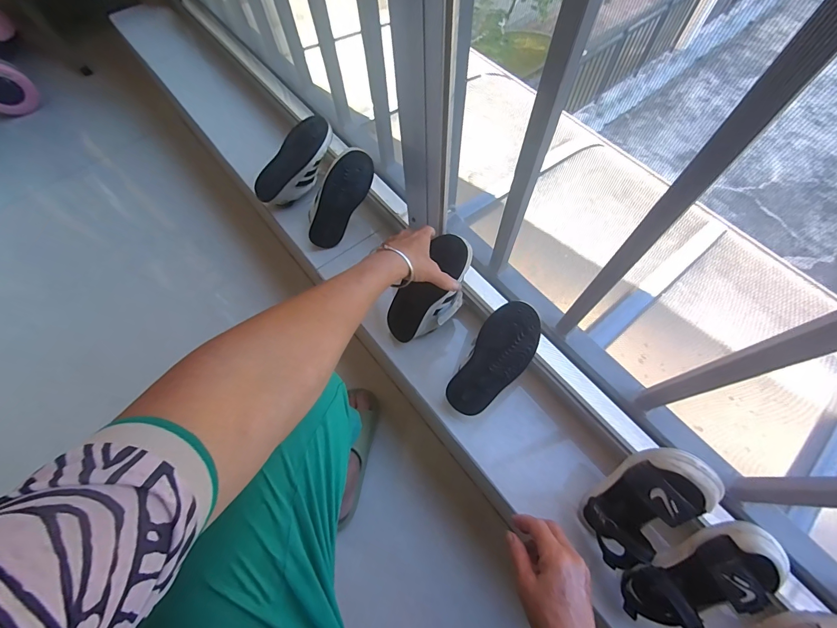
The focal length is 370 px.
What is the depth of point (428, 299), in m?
0.536
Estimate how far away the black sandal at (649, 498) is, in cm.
44.2
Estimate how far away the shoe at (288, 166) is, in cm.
71.3
